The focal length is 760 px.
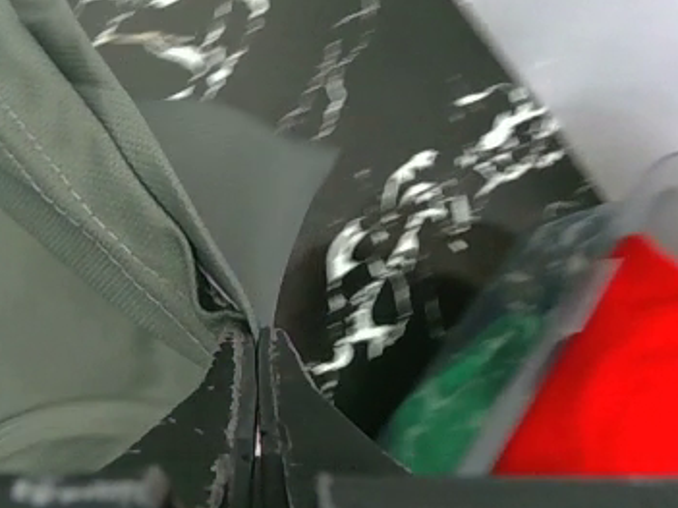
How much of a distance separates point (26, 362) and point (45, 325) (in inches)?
0.57

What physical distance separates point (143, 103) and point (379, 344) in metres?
0.146

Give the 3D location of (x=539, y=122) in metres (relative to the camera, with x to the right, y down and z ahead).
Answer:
(0.102, -0.068, 0.400)

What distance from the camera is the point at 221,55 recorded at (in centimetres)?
29.7

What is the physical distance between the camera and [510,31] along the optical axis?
0.374 meters

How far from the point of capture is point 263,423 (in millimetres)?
97

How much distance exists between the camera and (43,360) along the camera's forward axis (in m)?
0.262

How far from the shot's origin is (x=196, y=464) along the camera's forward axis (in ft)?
0.270

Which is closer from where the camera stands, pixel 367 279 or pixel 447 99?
pixel 367 279

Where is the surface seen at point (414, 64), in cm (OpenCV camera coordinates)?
(3.4, -8.7, 35.3)

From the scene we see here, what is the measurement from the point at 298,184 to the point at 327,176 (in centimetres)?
1.7

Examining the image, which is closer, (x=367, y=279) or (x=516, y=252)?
(x=367, y=279)

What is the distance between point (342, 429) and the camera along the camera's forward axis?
0.095 m

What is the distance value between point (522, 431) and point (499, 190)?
0.140 meters

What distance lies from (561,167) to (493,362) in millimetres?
137

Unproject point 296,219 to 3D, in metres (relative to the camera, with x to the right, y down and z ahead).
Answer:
(-0.018, -0.014, 0.309)

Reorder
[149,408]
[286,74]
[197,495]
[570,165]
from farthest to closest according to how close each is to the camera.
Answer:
1. [570,165]
2. [286,74]
3. [149,408]
4. [197,495]

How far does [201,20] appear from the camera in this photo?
0.292 meters

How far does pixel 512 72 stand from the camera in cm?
38.9

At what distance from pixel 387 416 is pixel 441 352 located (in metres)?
0.039

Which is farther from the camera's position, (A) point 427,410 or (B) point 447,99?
(B) point 447,99

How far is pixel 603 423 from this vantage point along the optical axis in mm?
273

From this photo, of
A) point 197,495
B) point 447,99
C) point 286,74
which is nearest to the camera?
point 197,495
